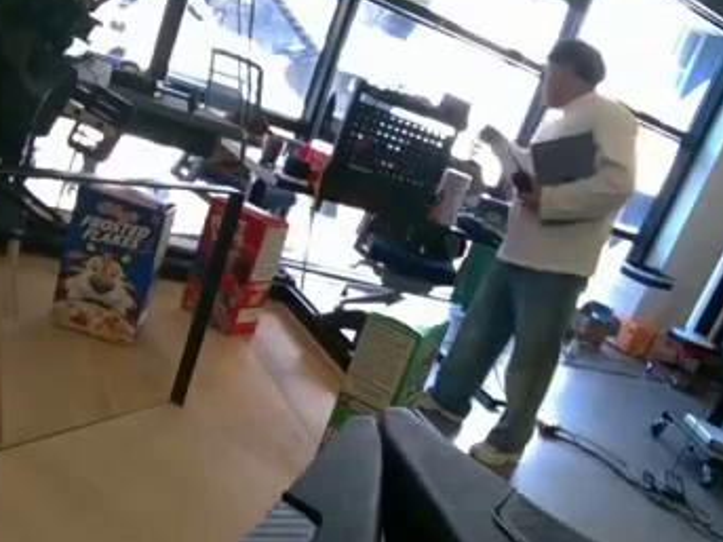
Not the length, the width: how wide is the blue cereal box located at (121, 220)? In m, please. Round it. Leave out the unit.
0.08
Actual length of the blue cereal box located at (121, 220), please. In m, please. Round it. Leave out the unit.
0.13
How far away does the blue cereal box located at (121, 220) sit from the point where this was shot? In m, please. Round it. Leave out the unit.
0.55
